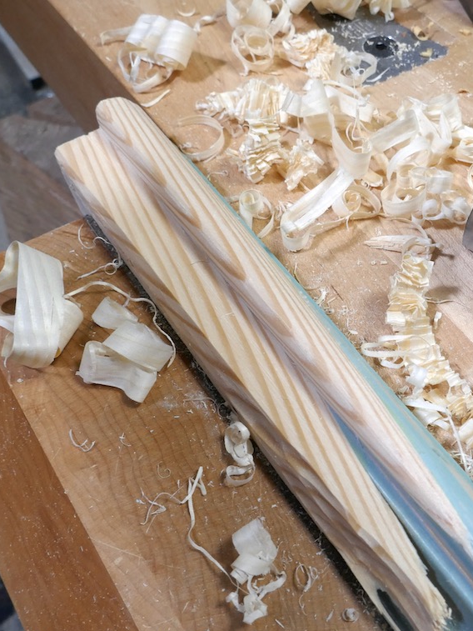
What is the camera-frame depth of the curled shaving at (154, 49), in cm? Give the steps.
Edge pixels: (123, 75), (196, 30)
Real size across the view ≈ 3.4 cm
Size in pixels = sqrt((196 - 123)^2 + (75 - 30)^2) = 86 px
Focal length ≈ 690 px
Depth = focal length * real size / size in pixels = 690 * 3.4 / 86 = 27.3 cm
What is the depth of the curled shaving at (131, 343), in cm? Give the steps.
Edge pixels: (93, 313), (168, 363)
Real size across the view ≈ 2.6 cm
Size in pixels = sqrt((168 - 93)^2 + (363 - 313)^2) = 90 px
Depth = focal length * real size / size in pixels = 690 * 2.6 / 90 = 19.9 cm
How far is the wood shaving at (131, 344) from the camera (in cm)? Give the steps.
Edge pixels: (92, 313), (168, 362)
Real size across the view ≈ 2.6 cm
Size in pixels = sqrt((168 - 92)^2 + (362 - 313)^2) = 90 px
Depth = focal length * real size / size in pixels = 690 * 2.6 / 90 = 19.9 cm
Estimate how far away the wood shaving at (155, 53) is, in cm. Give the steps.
Edge pixels: (123, 75), (197, 30)
Real size across the view ≈ 3.4 cm
Size in pixels = sqrt((197 - 123)^2 + (75 - 30)^2) = 87 px
Depth = focal length * real size / size in pixels = 690 * 3.4 / 87 = 27.0 cm
